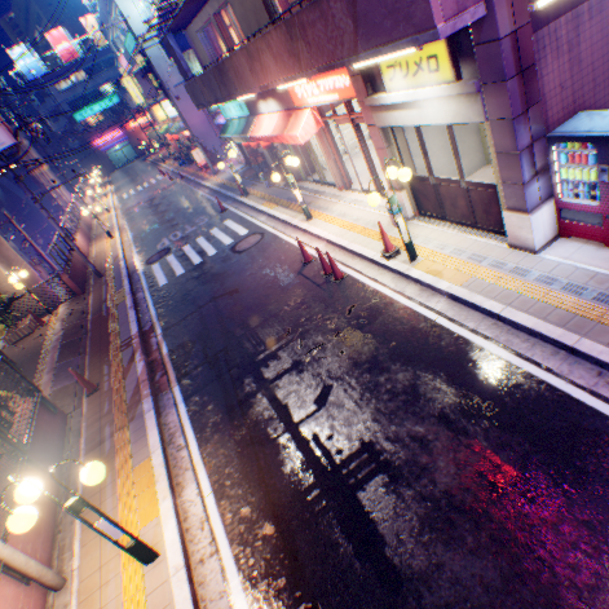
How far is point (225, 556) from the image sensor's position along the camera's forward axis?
6015 millimetres

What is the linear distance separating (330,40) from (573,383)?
24.3 ft

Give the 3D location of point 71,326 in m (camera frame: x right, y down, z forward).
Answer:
(-8.52, 0.81, 16.04)

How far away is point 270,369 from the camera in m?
9.05

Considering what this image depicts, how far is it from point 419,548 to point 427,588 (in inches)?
16.7

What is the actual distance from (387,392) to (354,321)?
7.69 feet

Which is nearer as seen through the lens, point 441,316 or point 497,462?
point 497,462

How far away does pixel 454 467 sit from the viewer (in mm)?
5436

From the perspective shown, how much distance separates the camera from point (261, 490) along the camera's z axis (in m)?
6.62

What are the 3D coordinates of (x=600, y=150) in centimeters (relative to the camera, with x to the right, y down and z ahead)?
(461, -239, 608)

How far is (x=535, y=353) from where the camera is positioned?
621 centimetres

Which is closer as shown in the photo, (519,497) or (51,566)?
(519,497)

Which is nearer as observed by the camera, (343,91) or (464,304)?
(464,304)

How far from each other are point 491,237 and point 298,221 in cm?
765

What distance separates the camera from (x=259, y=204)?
61.6ft

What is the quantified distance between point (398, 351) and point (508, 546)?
374 centimetres

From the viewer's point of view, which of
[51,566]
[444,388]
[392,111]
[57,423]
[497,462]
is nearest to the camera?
[497,462]

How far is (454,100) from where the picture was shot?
23.9 ft

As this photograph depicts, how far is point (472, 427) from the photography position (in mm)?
5764

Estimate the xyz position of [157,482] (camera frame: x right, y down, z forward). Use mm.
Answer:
(-2571, 3156, 7551)

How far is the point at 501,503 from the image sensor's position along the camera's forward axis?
4817 millimetres

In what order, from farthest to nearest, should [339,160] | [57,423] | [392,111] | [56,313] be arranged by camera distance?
[56,313] → [339,160] → [57,423] → [392,111]

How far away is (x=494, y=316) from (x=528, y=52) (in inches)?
167
